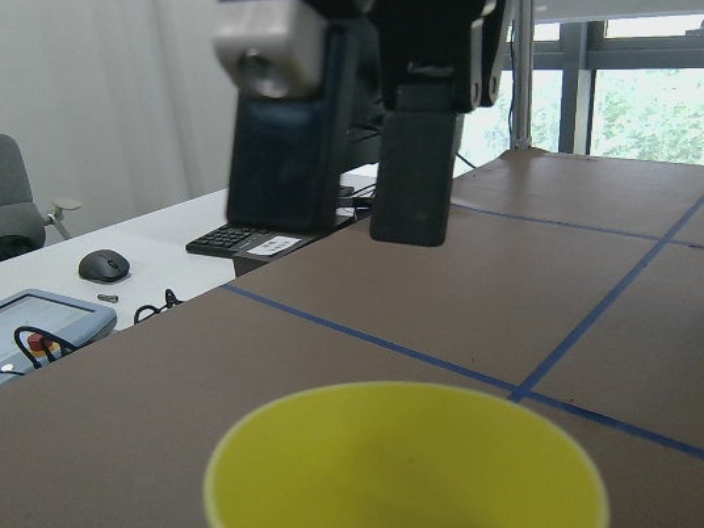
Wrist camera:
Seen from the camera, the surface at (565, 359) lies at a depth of 54.6 cm.
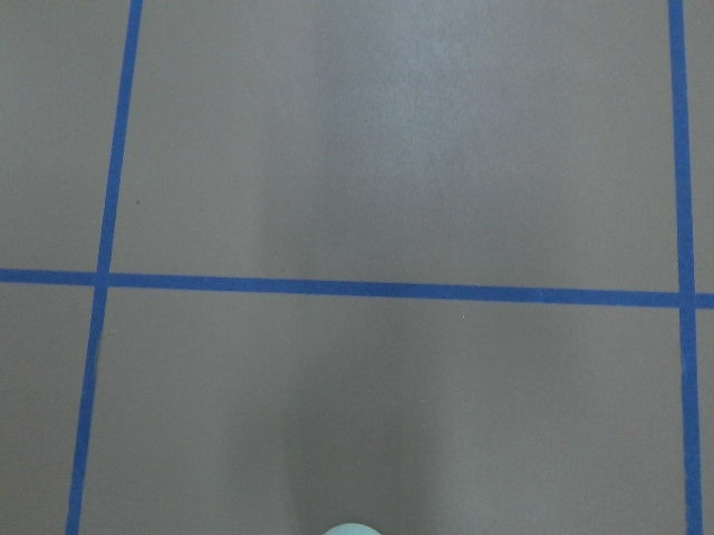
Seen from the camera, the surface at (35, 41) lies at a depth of 40.6 cm.
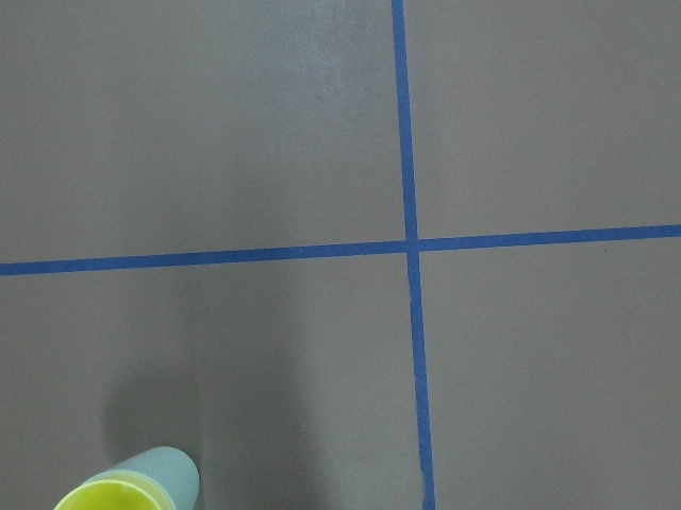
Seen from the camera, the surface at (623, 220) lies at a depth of 41.1 cm.
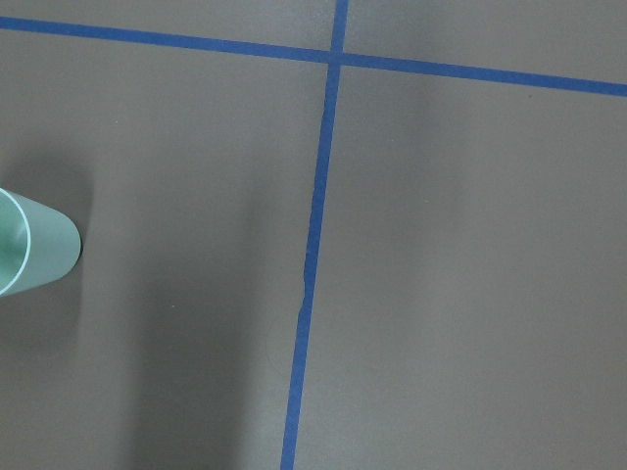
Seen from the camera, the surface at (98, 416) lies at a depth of 35.5 cm.
